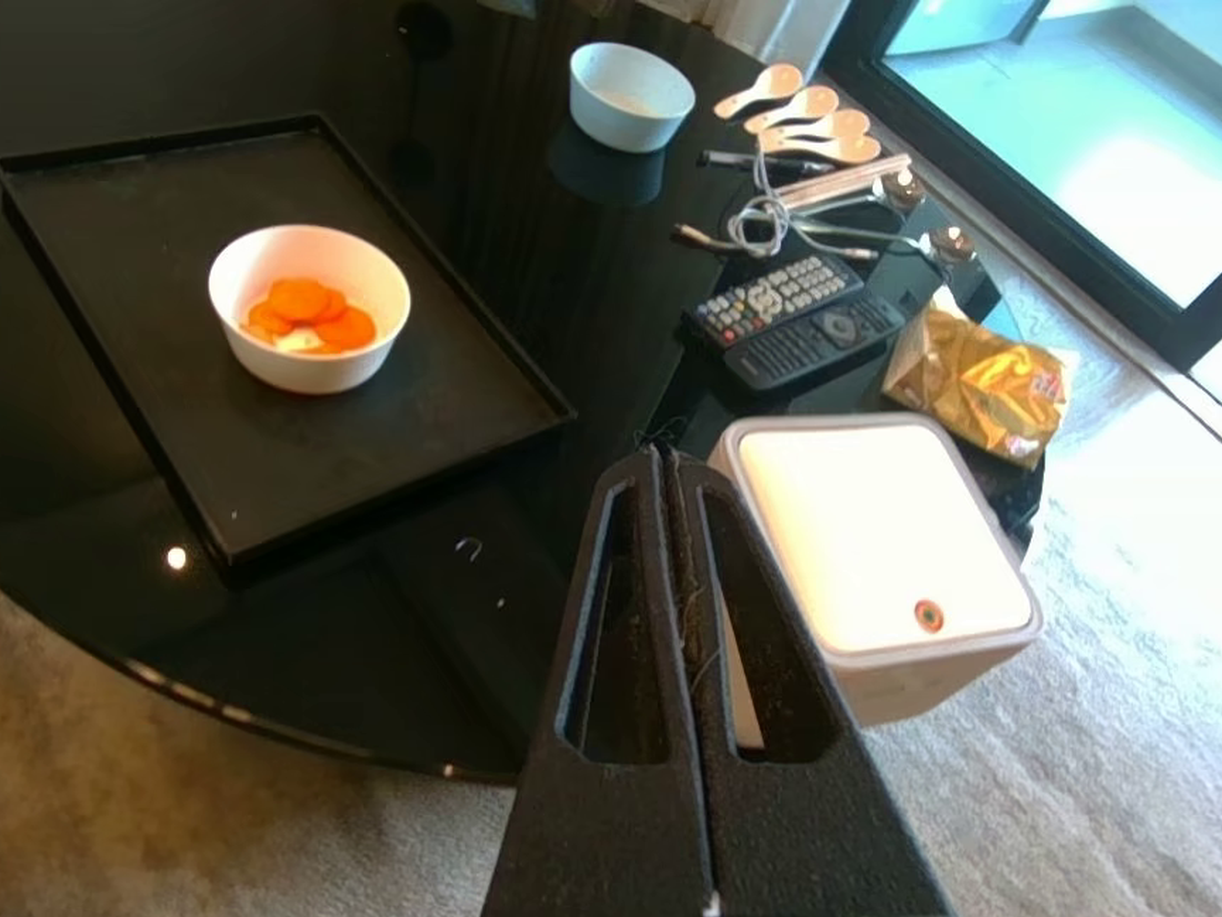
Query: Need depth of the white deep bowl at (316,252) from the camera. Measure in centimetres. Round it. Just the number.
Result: 60
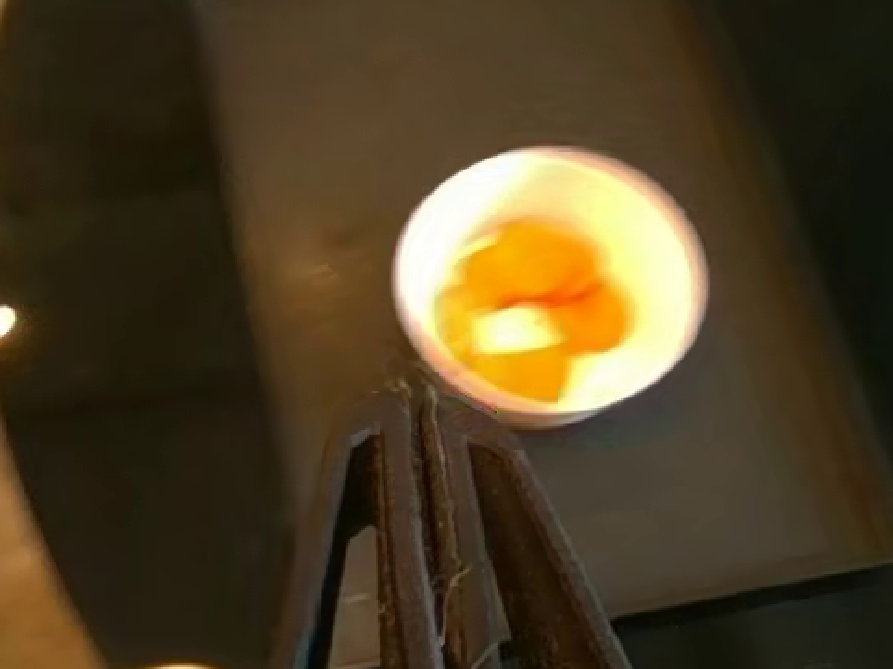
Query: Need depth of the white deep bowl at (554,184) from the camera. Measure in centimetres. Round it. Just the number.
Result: 51
